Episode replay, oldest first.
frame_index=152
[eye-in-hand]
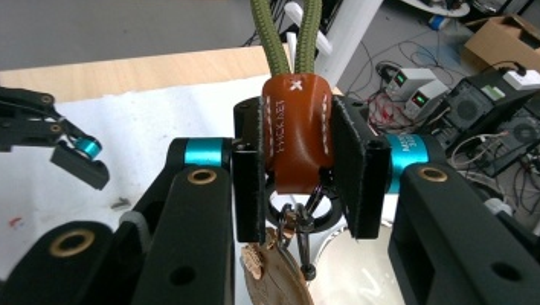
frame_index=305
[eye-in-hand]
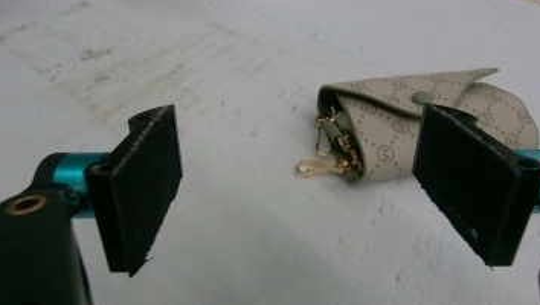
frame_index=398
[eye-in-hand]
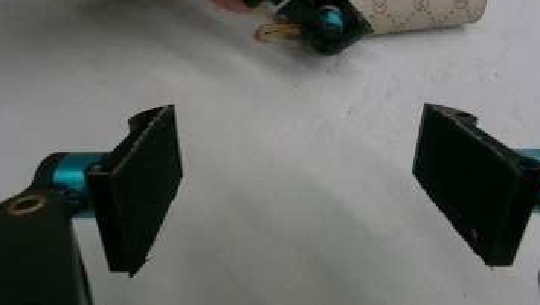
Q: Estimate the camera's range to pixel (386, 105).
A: approx. 158 millimeters
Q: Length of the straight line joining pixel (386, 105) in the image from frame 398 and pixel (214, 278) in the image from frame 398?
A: approx. 109 millimeters
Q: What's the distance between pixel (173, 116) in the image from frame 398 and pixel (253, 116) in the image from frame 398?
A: approx. 55 millimeters
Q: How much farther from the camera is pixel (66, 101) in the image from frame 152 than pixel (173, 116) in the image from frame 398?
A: 265 millimeters
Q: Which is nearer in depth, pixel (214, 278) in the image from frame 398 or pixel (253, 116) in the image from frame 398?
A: pixel (214, 278) in the image from frame 398
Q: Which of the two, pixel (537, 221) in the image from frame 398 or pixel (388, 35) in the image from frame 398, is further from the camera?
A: pixel (388, 35) in the image from frame 398
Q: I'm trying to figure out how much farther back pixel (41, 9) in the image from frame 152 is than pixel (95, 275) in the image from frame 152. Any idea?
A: approx. 1287 millimeters
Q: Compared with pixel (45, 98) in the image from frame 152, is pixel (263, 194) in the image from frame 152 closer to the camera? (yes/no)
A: yes
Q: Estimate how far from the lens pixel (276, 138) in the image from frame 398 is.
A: approx. 145 millimeters
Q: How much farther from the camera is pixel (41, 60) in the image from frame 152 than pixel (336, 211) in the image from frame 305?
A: 1021 millimeters
